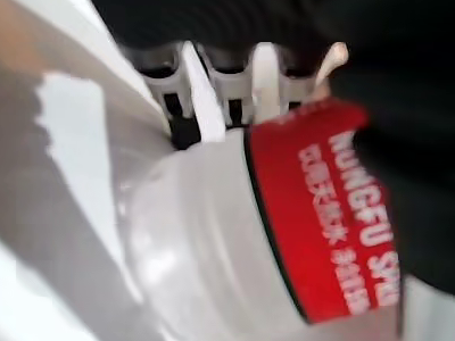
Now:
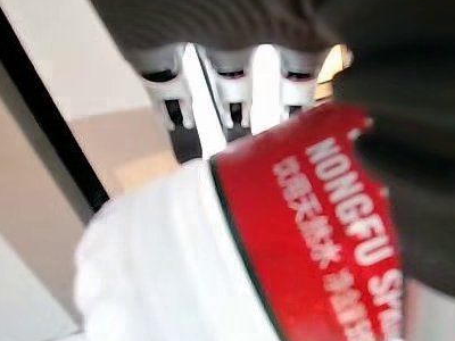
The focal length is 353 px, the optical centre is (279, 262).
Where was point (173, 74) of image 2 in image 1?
on the gripper
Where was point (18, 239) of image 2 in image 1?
out of view
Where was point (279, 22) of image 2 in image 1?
on the gripper
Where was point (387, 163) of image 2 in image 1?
on the gripper
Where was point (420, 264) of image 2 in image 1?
on the gripper
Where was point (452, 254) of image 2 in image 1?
on the gripper
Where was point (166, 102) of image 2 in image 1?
on the gripper
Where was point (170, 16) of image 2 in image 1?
on the gripper
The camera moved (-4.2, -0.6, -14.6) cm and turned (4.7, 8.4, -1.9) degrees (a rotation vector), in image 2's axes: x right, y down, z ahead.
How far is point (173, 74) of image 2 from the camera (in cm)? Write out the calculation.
Same point in image 1: it moves with the camera, so can't triangulate
Depth ≈ 11.0 cm
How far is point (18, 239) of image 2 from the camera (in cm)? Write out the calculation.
Same point in image 1: out of view, so can't triangulate
Depth ≈ 22.5 cm
